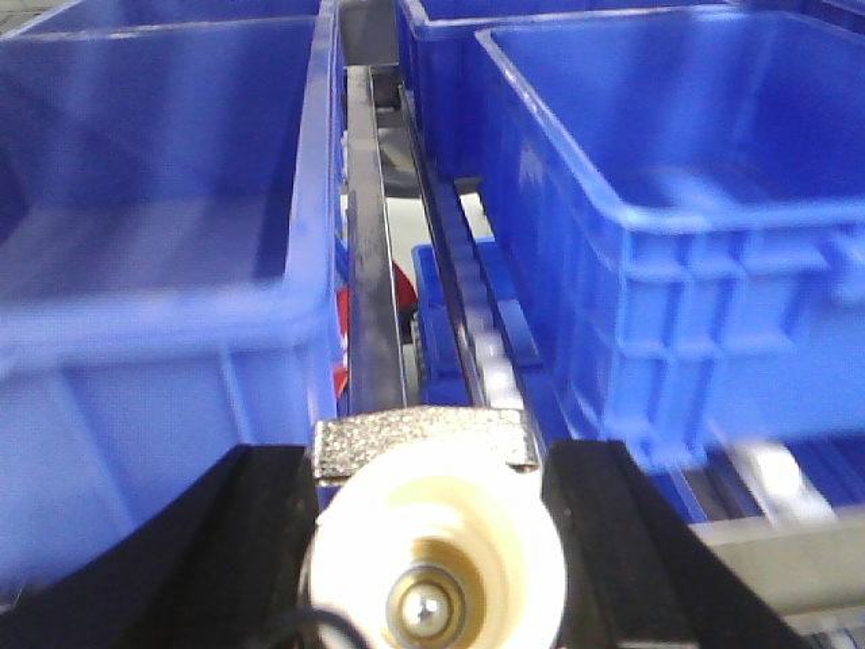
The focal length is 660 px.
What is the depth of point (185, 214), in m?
0.666
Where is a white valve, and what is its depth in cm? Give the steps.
Location: (437, 546)
Edge pixels: (314, 544), (560, 544)
Size in pixels = 560 - 314 = 246 px
Actual size ≈ 3.6 cm
Distance = focal length × actual size / size in pixels = 660 × 3.6 / 246 = 9.7 cm
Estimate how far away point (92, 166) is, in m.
0.675
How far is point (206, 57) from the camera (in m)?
0.636
